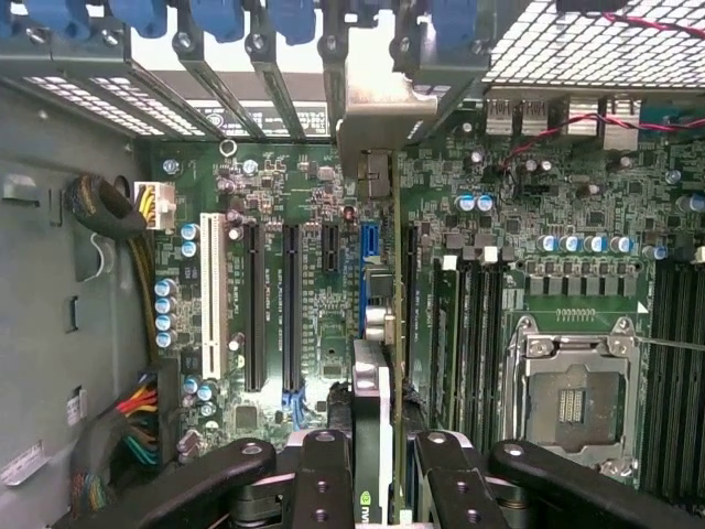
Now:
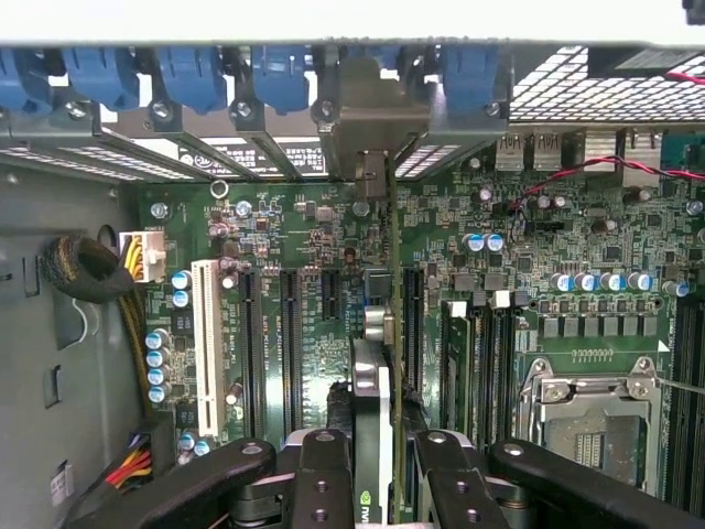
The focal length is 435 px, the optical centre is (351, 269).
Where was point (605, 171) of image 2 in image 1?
[588, 135]
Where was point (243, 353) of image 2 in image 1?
[246, 302]
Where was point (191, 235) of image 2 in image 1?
[200, 190]
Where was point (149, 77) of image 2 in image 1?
[175, 10]
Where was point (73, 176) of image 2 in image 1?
[95, 122]
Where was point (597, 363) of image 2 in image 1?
[580, 322]
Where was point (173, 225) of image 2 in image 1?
[183, 181]
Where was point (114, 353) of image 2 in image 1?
[125, 297]
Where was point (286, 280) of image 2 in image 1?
[289, 234]
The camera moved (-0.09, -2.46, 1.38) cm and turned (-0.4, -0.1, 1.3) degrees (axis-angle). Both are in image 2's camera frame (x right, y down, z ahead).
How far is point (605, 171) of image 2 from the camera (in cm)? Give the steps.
Same point in image 1: (588, 135)
Lens distortion: small
Corrected for the turn = (588, 135) rotated by (0.4, 0.1, -1.3) degrees = (586, 126)
Parallax in y = 126 − 171 = -45 px
Pixels from centre = 126 − 269 = -143 px
Depth = (focal length × move down − pixels from centre × move ahead) / parallax = (435 × (-2.46) − (-143) × 1.38) / (-45) = (-1070.1 − (-197.34)) / (-45) = -872.76 / (-45) = 19.4 cm
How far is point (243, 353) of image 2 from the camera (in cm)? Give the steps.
Same point in image 1: (246, 302)
Lens distortion: small
Corrected for the turn = (246, 302) rotated by (0.4, 0.1, -1.3) degrees = (248, 301)
Parallax in y = 301 − 353 = -52 px
Pixels from centre = 301 − 269 = 32 px
Depth = (focal length × move down − pixels from centre × move ahead) / parallax = (435 × (-2.46) − 32 × 1.38) / (-52) = (-1070.1 − 44.16) / (-52) = -1114.26 / (-52) = 21.4 cm
